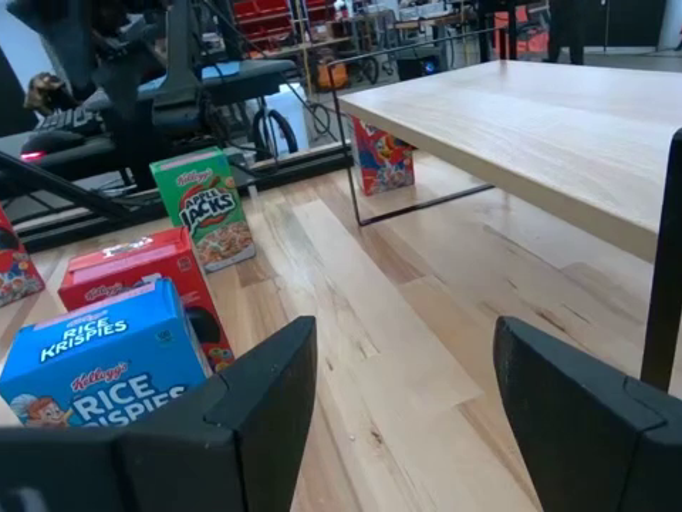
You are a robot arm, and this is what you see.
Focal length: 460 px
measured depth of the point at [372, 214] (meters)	0.559
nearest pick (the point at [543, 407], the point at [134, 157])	point at [543, 407]
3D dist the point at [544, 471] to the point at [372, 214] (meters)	0.488
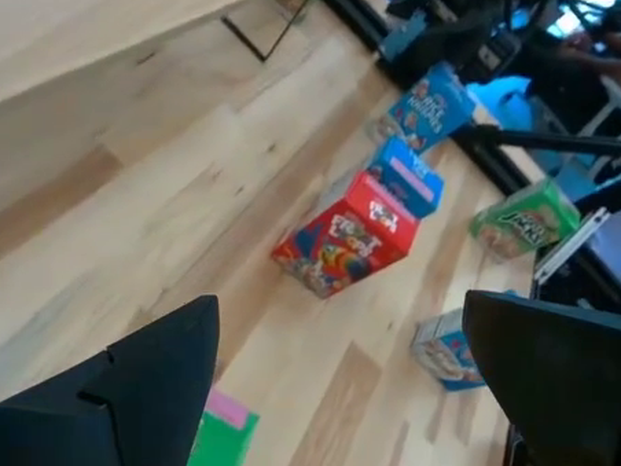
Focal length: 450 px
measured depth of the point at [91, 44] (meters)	0.236
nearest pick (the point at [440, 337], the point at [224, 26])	point at [440, 337]
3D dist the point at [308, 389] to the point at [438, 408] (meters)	0.171
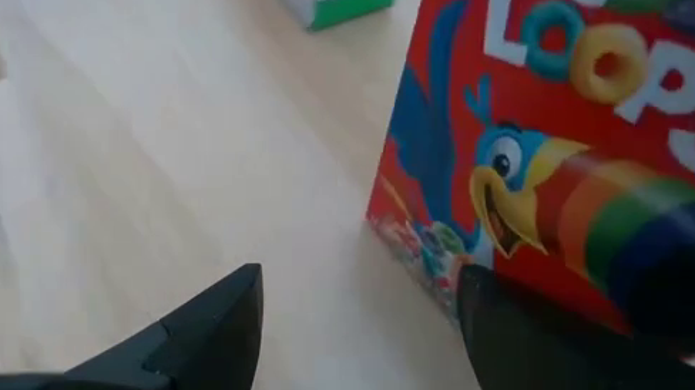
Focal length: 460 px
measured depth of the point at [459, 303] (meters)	0.107
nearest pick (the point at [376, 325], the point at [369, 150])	point at [376, 325]
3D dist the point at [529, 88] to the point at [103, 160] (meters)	0.136
